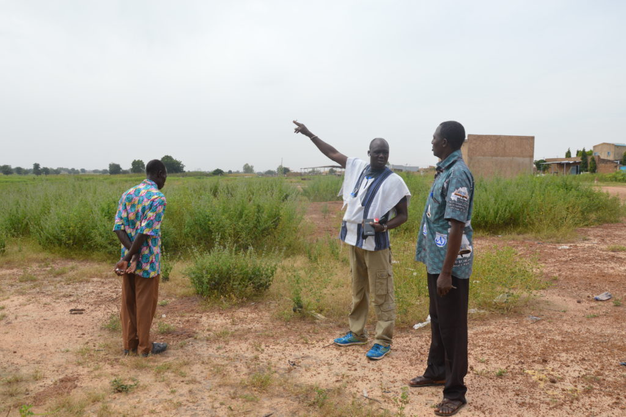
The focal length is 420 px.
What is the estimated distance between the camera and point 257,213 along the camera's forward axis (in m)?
7.92

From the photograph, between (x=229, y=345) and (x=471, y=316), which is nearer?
(x=229, y=345)

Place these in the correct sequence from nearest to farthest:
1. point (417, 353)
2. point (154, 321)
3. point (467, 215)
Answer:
point (467, 215) < point (417, 353) < point (154, 321)

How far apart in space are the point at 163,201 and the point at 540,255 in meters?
6.49

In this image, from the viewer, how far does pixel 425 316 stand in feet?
14.8

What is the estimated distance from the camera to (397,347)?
12.4 ft

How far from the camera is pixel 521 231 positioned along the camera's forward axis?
9.45 meters

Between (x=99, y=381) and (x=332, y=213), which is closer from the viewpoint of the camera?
(x=99, y=381)

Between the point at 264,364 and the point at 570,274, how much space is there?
4906 mm

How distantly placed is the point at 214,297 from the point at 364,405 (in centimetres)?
276

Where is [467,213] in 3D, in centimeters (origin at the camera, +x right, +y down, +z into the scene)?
(93, 3, 253)

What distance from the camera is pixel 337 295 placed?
5.23 meters

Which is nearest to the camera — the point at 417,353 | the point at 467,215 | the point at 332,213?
the point at 467,215

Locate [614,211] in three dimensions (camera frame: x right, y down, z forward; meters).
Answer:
(7.71, 0.08, 10.73)

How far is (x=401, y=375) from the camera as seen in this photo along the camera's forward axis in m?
3.24

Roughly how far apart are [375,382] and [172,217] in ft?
21.3

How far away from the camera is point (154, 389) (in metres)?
3.02

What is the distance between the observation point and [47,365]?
11.1 feet

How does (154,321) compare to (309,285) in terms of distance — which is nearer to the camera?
(154,321)

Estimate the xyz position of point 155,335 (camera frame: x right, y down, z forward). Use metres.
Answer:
(-1.53, 1.24, 4.07)

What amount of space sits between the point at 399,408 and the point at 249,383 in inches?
43.3

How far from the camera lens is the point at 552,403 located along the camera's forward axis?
9.27 ft

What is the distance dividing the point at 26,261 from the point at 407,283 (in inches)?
255
